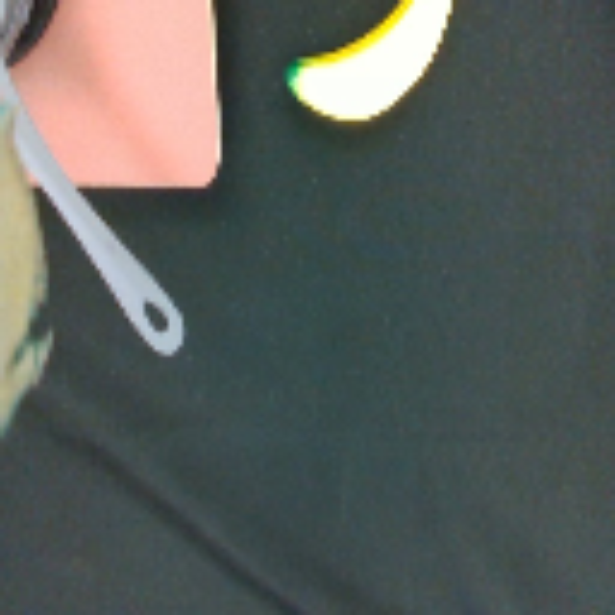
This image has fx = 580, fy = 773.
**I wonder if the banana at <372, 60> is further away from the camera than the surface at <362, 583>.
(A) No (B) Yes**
A

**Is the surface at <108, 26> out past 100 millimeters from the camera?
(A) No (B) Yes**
B

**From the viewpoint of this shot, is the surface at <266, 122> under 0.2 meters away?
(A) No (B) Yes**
A

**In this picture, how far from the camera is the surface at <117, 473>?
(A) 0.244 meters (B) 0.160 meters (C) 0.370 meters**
C

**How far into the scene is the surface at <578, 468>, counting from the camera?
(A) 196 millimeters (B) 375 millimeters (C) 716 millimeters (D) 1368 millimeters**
B

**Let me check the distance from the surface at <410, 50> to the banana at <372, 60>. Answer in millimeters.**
19 millimeters.

